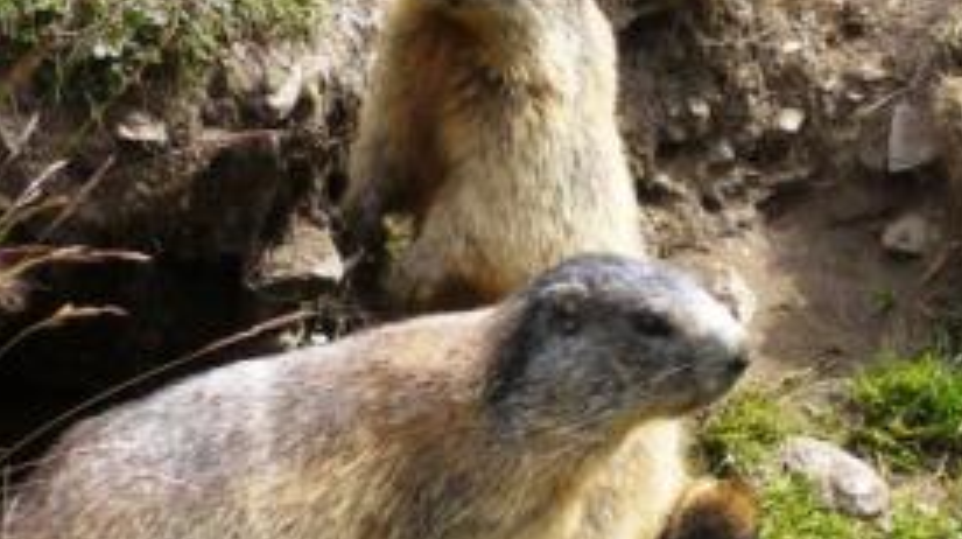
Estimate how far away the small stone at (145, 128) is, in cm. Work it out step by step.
Opposite edges: (115, 124), (169, 136)
Real size: about 3.7 cm
Size in pixels = sqrt((169 - 115)^2 + (136 - 124)^2) = 55 px
Focal length: about 4730 px
Distance = focal length * real size / size in pixels = 4730 * 3.7 / 55 = 318.2 cm
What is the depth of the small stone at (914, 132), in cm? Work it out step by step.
Opposite edges: (909, 99), (909, 171)
Real size: about 5.2 cm
Size in pixels = 171 - 99 = 72 px
Distance = focal length * real size / size in pixels = 4730 * 5.2 / 72 = 341.6 cm
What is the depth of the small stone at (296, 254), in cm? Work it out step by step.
Opposite edges: (250, 265), (345, 265)
Real size: about 6.6 cm
Size in pixels = 345 - 250 = 95 px
Distance = focal length * real size / size in pixels = 4730 * 6.6 / 95 = 328.6 cm
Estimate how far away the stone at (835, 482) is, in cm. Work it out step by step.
Opposite edges: (786, 439), (887, 510)
Real size: about 7.8 cm
Size in pixels = sqrt((887 - 786)^2 + (510 - 439)^2) = 123 px
Distance = focal length * real size / size in pixels = 4730 * 7.8 / 123 = 300.0 cm
